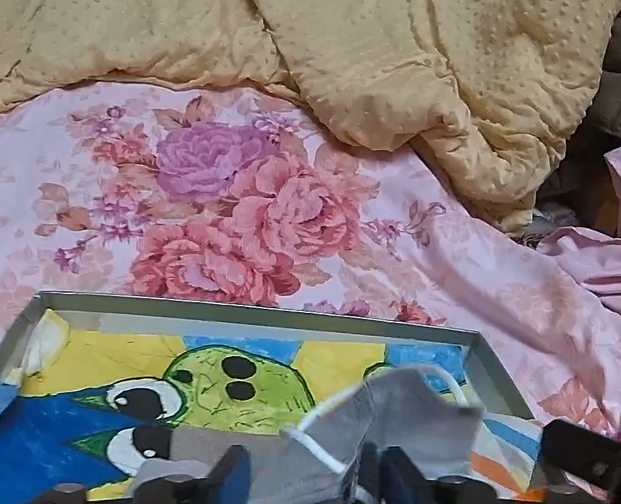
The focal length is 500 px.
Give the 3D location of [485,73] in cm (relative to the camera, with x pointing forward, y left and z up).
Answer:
(64.1, -23.7, 25.6)

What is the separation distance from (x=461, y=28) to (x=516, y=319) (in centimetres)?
50.4

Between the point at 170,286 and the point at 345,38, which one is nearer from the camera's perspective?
the point at 170,286

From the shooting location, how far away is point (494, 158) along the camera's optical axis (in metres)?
0.577

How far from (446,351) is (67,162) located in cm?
41.6

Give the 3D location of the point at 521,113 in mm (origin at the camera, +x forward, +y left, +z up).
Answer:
(574, -258, 181)

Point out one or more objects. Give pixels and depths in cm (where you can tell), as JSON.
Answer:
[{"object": "grey face mask", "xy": [382, 440]}, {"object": "shallow tray", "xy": [254, 315], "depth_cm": 37.5}, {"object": "yellow quilt", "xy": [343, 7], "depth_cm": 69.0}]

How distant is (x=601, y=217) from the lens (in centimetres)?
64.7

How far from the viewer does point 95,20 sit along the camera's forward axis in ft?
1.936

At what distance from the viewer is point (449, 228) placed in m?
0.504

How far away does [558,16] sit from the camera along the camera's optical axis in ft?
1.878

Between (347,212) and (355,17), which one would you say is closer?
(347,212)

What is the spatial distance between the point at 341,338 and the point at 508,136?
360mm

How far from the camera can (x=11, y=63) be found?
56.1 cm

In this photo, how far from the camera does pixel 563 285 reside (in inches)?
16.51

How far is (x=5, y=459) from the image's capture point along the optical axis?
231 millimetres

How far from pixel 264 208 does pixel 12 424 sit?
32.2 centimetres

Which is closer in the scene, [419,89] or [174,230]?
[174,230]
